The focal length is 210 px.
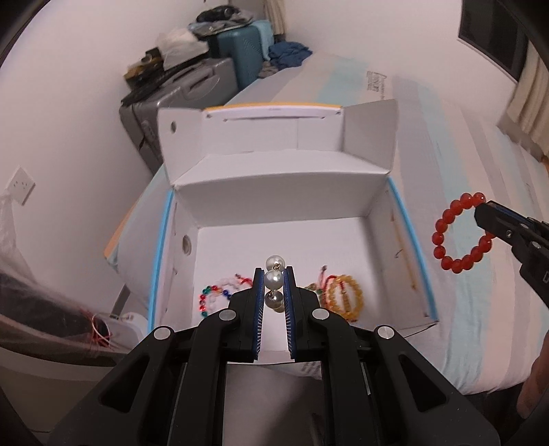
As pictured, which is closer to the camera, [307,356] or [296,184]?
[307,356]

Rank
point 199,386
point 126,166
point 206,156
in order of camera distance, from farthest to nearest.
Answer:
point 126,166, point 206,156, point 199,386

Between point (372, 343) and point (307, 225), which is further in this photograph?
point (307, 225)

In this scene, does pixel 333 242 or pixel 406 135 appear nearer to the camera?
pixel 333 242

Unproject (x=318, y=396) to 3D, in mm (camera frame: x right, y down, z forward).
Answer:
(180, 678, 620)

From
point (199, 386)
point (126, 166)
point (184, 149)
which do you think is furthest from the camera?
point (126, 166)

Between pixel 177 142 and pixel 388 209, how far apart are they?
1.175 ft

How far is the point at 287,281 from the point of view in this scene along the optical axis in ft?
0.35

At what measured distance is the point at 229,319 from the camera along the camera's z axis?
7.5 centimetres

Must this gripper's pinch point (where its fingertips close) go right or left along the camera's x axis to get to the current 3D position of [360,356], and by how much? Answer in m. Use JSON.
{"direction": "right", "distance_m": 0.032}

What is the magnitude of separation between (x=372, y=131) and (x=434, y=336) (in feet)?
1.29

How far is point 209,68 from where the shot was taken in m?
0.60

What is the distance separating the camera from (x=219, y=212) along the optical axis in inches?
13.76

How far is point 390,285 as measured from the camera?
29.4 centimetres

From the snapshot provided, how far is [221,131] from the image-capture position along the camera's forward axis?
455mm

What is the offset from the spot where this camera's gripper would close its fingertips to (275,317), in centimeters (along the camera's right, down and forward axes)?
(0.5, 10.6, 17.1)

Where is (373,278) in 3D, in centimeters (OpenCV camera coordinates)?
(17.3, 9.0, 32.4)

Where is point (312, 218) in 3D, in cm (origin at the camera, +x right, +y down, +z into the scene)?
(7.2, -1.3, 38.2)

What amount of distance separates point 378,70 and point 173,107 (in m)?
1.00

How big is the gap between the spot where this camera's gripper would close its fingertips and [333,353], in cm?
7.7

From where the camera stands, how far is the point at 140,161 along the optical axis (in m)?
0.75

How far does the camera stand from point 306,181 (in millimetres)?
302

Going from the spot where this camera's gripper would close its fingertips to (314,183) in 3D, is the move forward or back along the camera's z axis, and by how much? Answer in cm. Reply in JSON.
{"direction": "forward", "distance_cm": 17.4}

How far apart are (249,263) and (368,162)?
11.08 inches

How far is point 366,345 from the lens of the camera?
0.210 ft

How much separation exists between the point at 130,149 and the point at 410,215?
3.168 ft

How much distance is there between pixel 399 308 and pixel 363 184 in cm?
20.4
